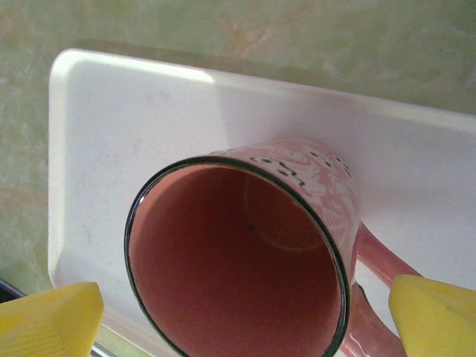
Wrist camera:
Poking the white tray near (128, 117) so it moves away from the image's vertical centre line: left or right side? Right.
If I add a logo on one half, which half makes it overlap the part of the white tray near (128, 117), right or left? Left.
